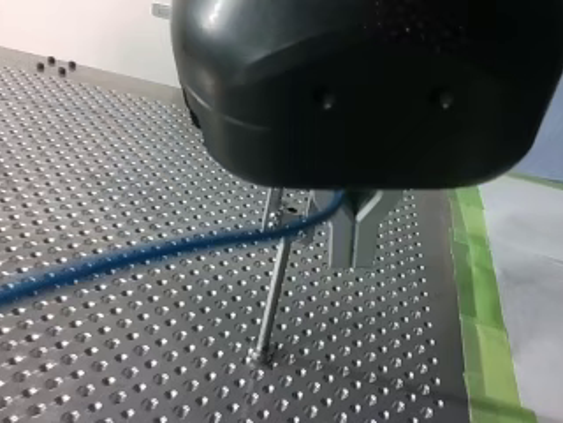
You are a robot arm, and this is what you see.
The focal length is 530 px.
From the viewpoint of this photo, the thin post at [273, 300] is 35.4 cm away.
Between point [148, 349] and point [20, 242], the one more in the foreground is point [148, 349].
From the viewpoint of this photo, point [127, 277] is 42.7 cm away.
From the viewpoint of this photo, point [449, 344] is 42.4 cm away.
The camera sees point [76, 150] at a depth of 58.1 cm.
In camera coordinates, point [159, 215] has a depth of 50.9 cm.
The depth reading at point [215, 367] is 36.6 cm.
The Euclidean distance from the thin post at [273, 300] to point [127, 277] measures 13.7 cm.
